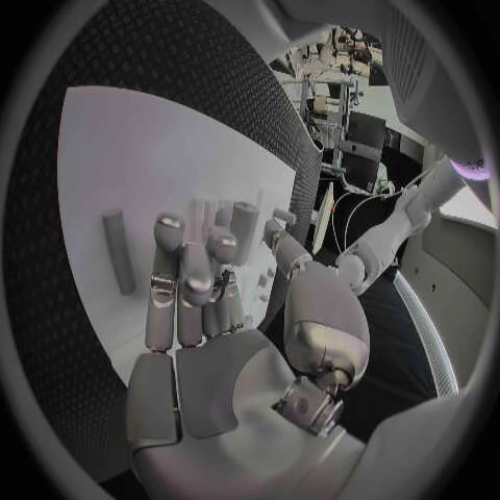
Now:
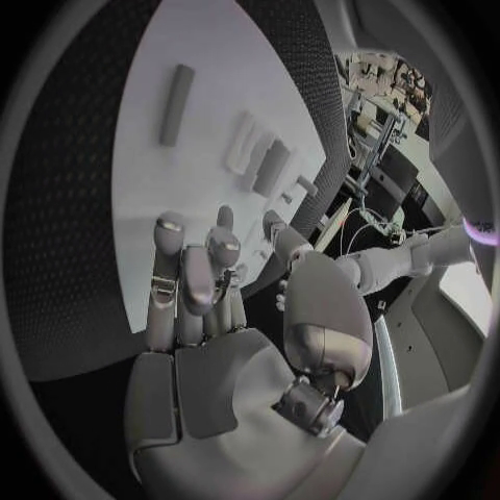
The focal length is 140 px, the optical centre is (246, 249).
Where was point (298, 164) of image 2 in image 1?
[268, 200]
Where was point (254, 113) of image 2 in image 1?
[203, 192]
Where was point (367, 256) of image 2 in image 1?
[365, 242]
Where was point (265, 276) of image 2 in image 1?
[273, 306]
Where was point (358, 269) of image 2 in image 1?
[360, 260]
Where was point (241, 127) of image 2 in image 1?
[195, 216]
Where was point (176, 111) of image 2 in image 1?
[122, 261]
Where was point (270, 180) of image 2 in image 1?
[243, 249]
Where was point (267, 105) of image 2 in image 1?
[214, 174]
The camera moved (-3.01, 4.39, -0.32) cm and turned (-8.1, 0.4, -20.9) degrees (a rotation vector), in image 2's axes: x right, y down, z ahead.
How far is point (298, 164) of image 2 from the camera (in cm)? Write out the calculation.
Match in image 1: (268, 200)
Lens distortion: too large to triangulate
Depth ~ 23.0 cm
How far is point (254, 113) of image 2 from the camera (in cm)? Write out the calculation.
Match in image 1: (203, 192)
Lens distortion: too large to triangulate
Depth ~ 12.6 cm
